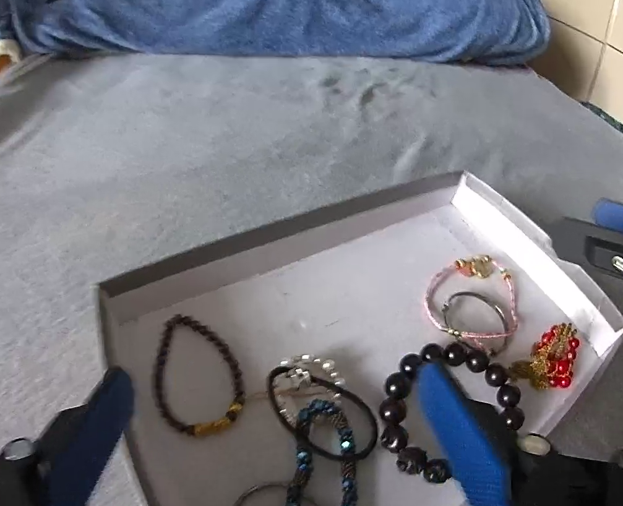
### How far off is pixel column 256, row 415 from whoever took this picture, in inches? Number only.
6.9

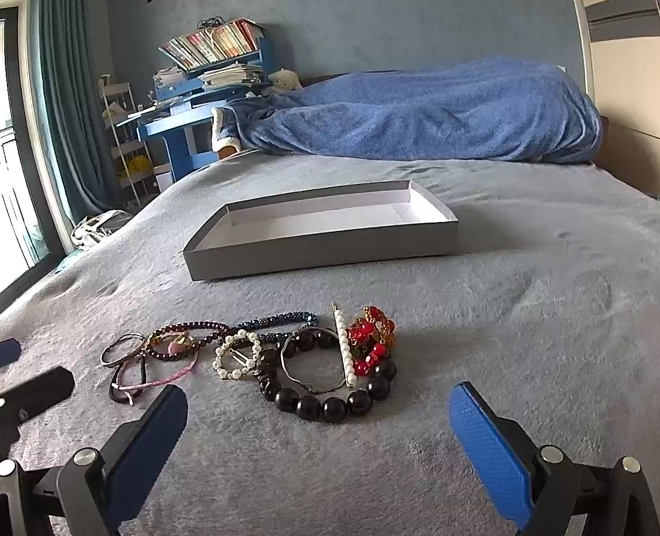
### How far off is pixel column 441, row 417 from whoever took this picture, in inches? Number only.
6.2

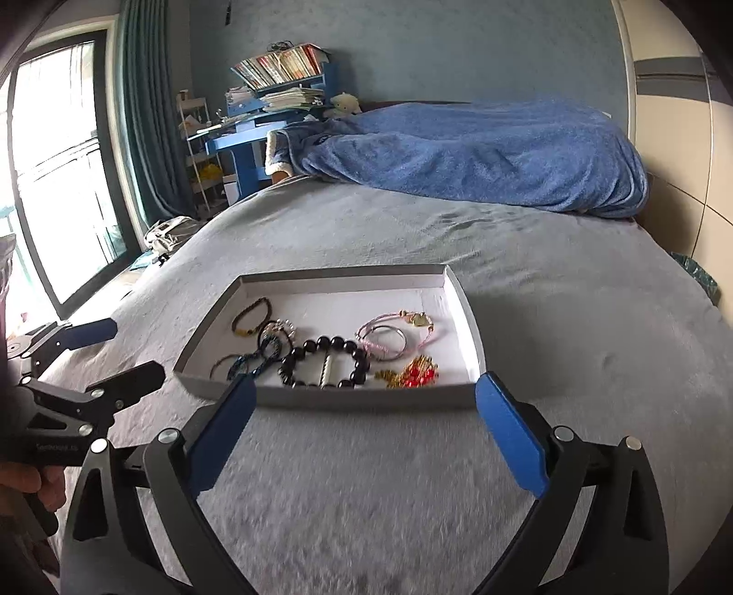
### How far off is pixel column 273, row 234 from whoever took this picture, in inches? Number only.
23.2

